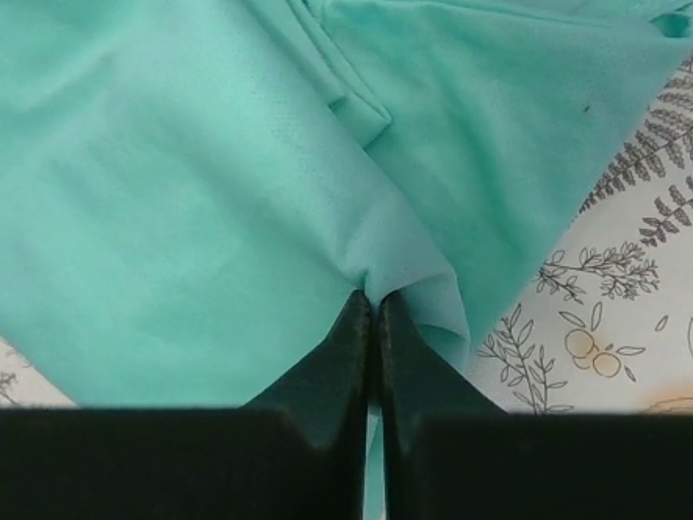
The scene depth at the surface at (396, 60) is 185 millimeters.
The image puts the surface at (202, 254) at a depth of 201 millimeters.
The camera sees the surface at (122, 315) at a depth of 224 millimeters.
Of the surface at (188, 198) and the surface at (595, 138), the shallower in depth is the surface at (595, 138).
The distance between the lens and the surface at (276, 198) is 172 millimeters.
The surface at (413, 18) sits 175 millimeters from the camera.
